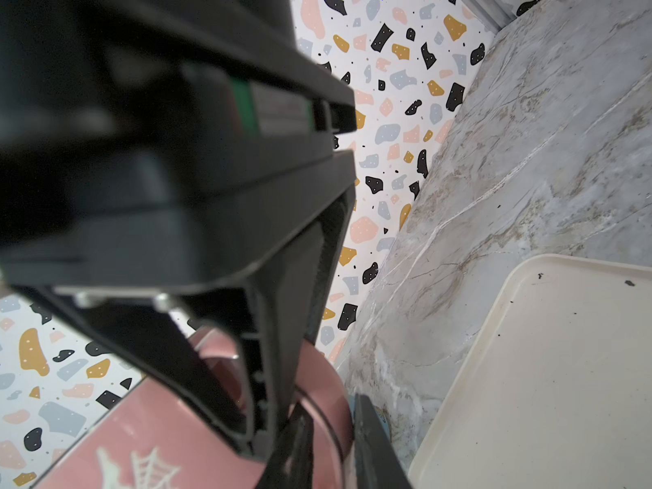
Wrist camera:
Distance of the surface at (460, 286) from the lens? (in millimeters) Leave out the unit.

345

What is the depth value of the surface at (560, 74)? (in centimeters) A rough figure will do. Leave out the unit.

36

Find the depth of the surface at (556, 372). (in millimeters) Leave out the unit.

210

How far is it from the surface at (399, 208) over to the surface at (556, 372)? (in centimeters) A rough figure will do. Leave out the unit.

42

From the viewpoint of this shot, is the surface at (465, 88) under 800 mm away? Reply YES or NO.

YES.

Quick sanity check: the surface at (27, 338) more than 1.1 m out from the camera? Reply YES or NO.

NO.

